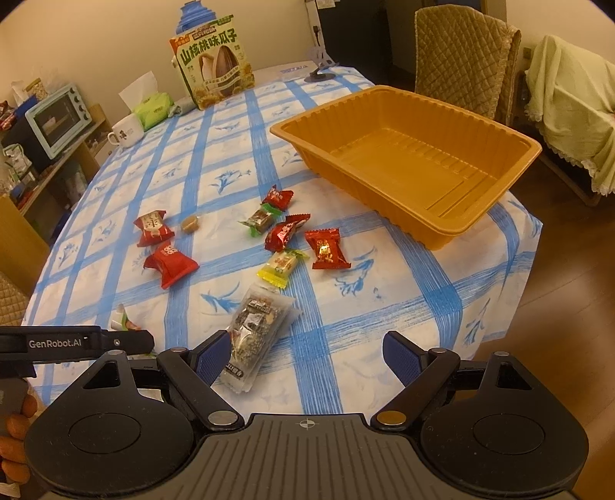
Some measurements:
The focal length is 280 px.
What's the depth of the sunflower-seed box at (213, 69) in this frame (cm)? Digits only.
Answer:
62.4
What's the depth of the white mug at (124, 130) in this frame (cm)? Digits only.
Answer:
63.4
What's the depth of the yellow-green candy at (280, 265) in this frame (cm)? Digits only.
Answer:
26.0
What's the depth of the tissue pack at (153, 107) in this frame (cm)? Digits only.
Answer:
71.5
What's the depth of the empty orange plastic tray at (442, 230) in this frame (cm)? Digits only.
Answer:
18.0
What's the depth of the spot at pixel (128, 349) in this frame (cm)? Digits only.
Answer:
17.2
